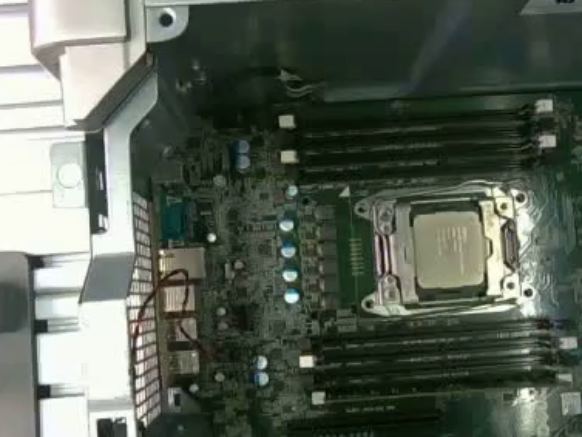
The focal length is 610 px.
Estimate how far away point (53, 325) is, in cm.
37.2
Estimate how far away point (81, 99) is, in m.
0.212
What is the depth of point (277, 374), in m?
0.356
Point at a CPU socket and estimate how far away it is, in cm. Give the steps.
Location: (448, 240)
Edges: (375, 252), (518, 245)
Apparent size = √((518 − 375)² + (252 − 245)²) = 143 px
Real size ≈ 8.4 cm
Distance from the camera = focal length × real size / apparent size = 610 × 8.4 / 143 = 35.8 cm
